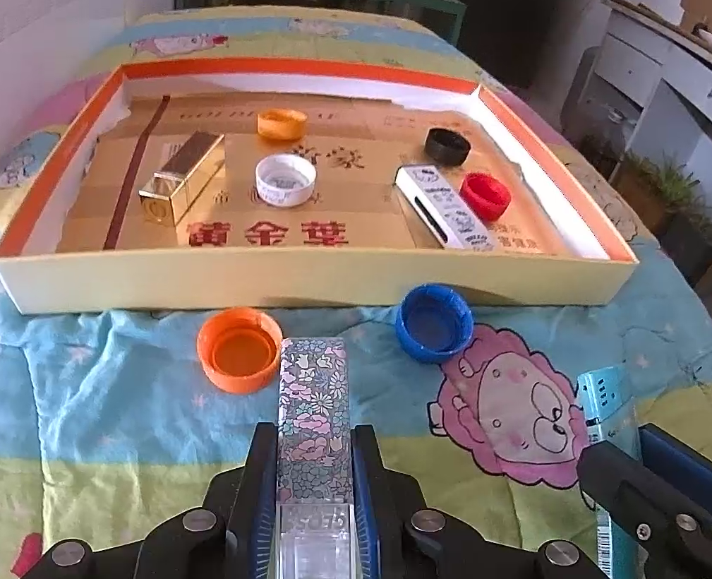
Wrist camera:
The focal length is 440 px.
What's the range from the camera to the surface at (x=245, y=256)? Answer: 0.148 m
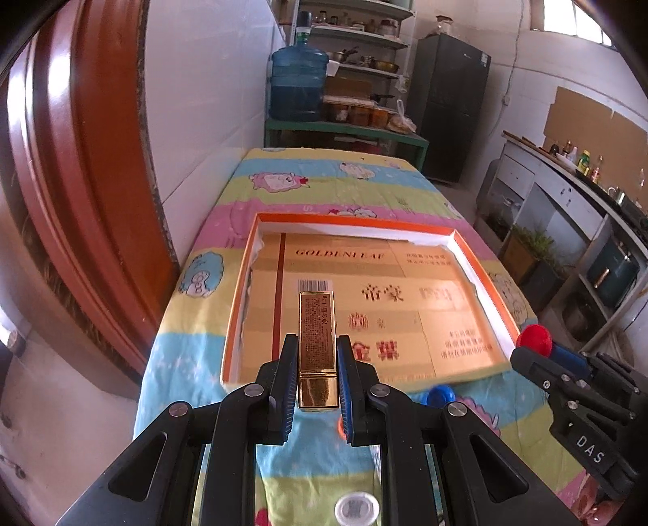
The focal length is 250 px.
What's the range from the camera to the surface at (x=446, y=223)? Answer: 0.431 m
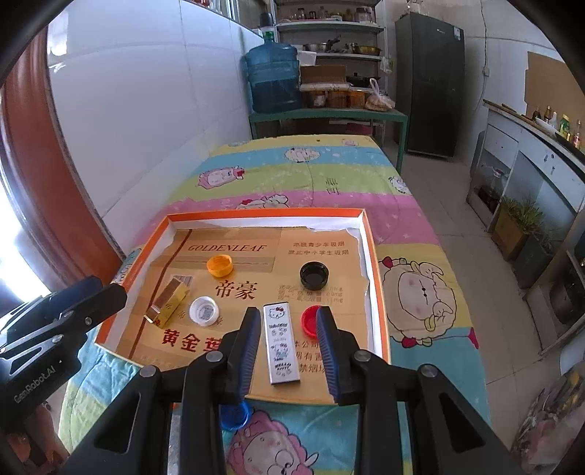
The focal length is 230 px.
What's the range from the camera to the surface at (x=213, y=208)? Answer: 0.376 m
